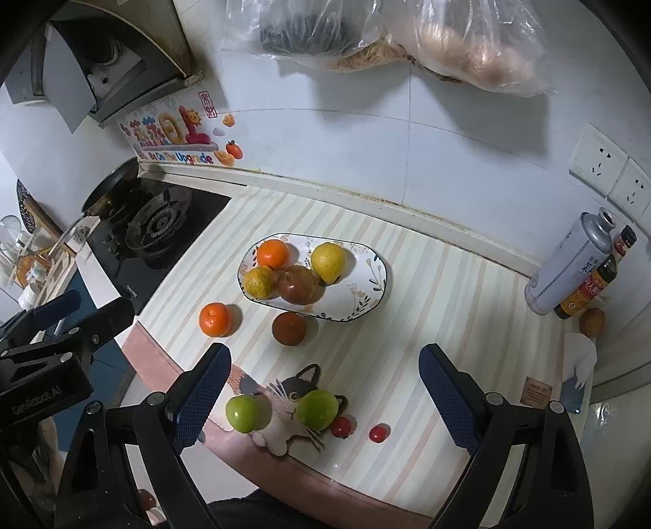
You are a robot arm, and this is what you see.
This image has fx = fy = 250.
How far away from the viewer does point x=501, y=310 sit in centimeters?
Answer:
37.5 cm
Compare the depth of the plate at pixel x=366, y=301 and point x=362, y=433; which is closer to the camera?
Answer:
Point x=362, y=433
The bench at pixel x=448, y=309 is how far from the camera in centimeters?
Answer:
39.6 cm
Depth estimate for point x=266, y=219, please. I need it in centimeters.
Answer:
56.7 cm
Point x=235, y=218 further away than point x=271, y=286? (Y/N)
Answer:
Y
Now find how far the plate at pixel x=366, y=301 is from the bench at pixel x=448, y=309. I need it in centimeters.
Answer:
14.5 cm
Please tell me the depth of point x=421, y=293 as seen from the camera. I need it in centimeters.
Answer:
41.9 cm
